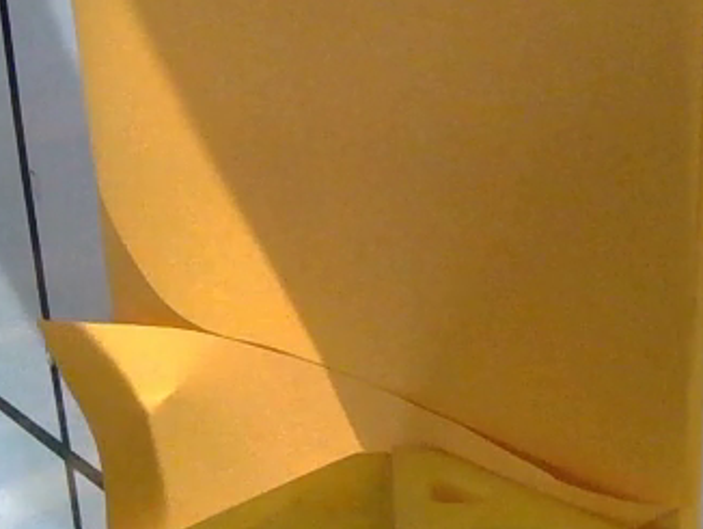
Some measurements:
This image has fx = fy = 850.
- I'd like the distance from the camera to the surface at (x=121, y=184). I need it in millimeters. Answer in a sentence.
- From the lens, the surface at (x=121, y=184) is about 130 millimeters away.
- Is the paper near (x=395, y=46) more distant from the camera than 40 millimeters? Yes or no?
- yes
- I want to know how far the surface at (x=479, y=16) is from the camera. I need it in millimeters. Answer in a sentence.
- The distance between the lens and the surface at (x=479, y=16) is 74 millimeters.
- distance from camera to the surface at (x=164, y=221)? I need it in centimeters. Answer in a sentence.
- In camera coordinates, the surface at (x=164, y=221) has a depth of 12.3 centimeters.
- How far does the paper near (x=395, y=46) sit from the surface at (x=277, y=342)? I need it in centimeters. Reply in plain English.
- Straight-line distance, the surface at (x=277, y=342) to the paper near (x=395, y=46): 4.3 centimeters.
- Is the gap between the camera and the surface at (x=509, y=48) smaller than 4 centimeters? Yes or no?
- no
